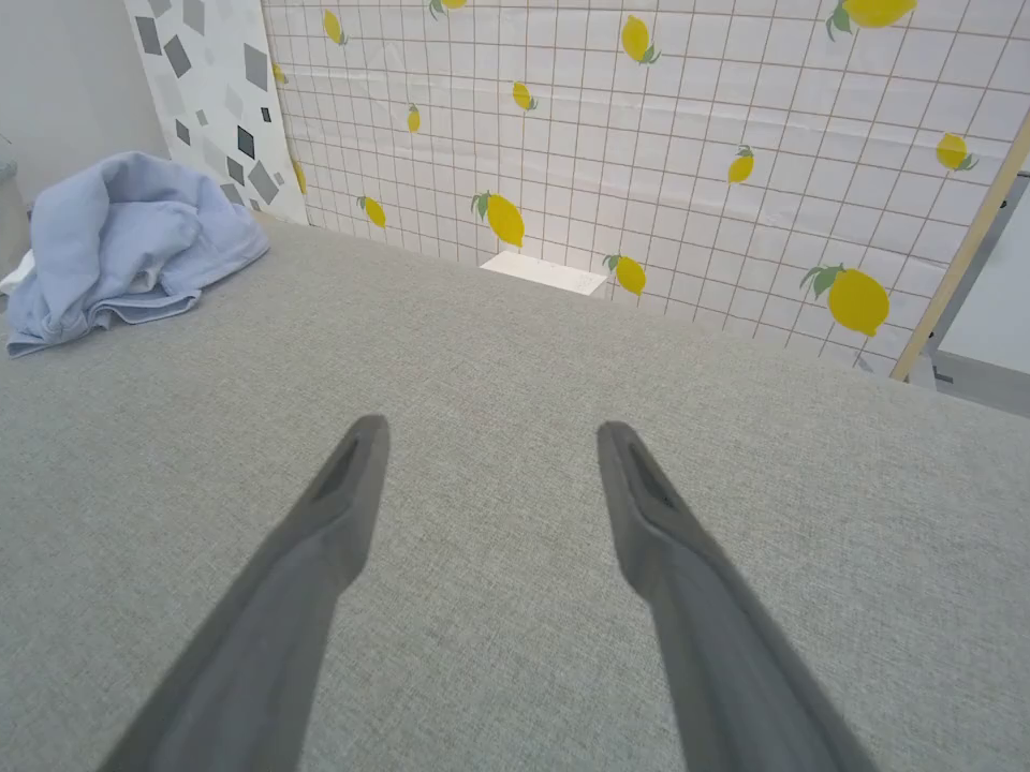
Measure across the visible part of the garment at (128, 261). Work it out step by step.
Real size ≈ 12.3 cm
Opposite edges: (102, 160), (145, 322)
Size in the image = √((145 - 102)² + (322 - 160)²) = 168 px
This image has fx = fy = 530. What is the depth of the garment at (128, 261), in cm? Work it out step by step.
Distance = focal length · real size / size in the image = 530 · 12.3 / 168 = 38.8 cm
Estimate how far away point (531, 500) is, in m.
0.25
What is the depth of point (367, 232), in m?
1.23
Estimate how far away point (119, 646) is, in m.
0.21
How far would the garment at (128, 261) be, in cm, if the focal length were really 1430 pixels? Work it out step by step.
Distance = focal length · real size / size in the image = 1430 · 12.3 / 168 = 104.7 cm
